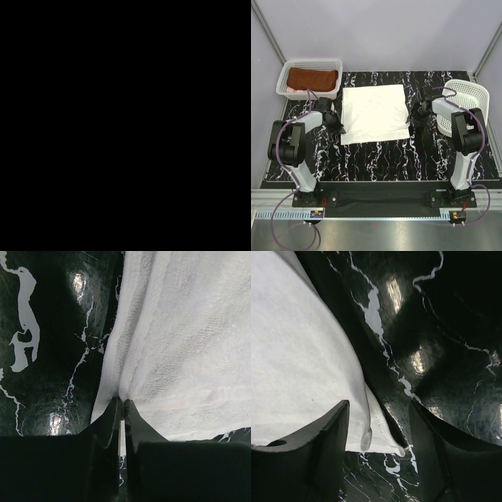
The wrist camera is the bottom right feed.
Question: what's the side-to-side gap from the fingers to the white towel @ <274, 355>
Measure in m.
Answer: 0.092 left

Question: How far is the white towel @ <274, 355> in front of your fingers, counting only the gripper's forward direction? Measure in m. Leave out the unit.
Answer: 0.050

